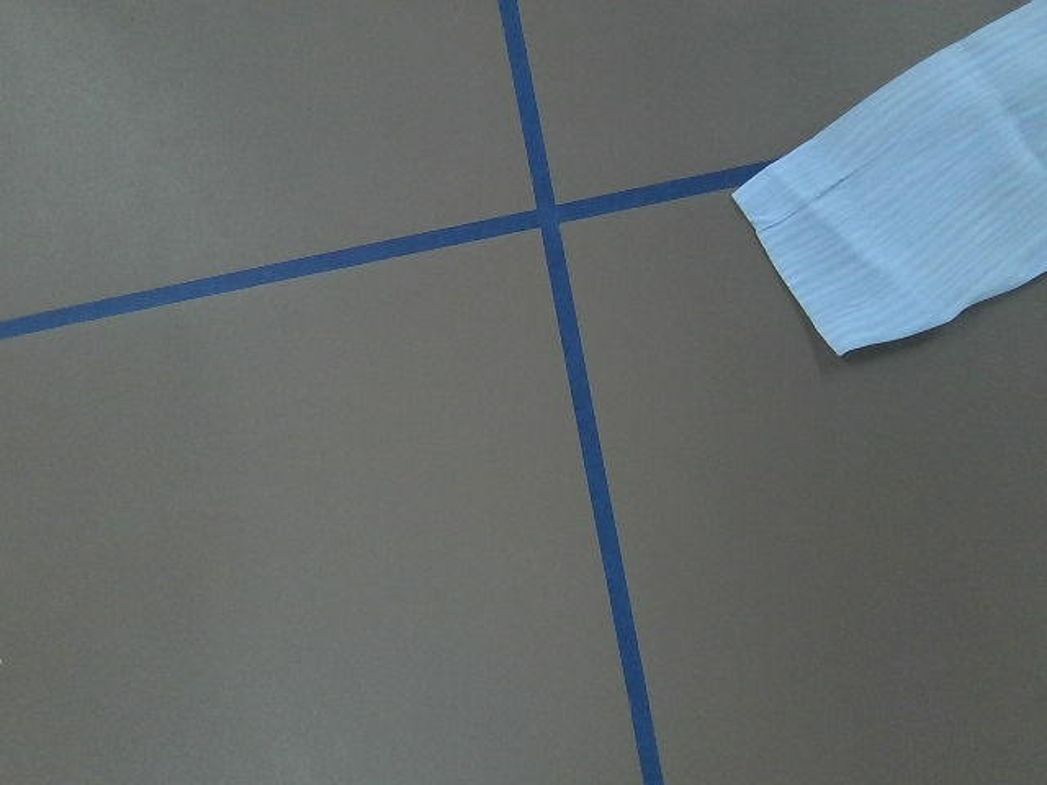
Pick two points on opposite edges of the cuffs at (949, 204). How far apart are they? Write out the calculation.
Real size ≈ 11.8 cm
Opposite edges: (882, 87), (1000, 293)
Apparent size = √((1000 - 882)² + (293 - 87)²) = 237 px
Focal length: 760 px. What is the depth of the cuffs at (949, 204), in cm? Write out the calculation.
Distance = focal length · real size / apparent size = 760 · 11.8 / 237 = 37.8 cm
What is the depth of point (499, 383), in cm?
39.3
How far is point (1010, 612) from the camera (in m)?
0.365
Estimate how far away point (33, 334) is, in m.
0.419
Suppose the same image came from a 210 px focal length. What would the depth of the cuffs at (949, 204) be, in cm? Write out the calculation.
Distance = focal length · real size / apparent size = 210 · 11.8 / 237 = 10.5 cm
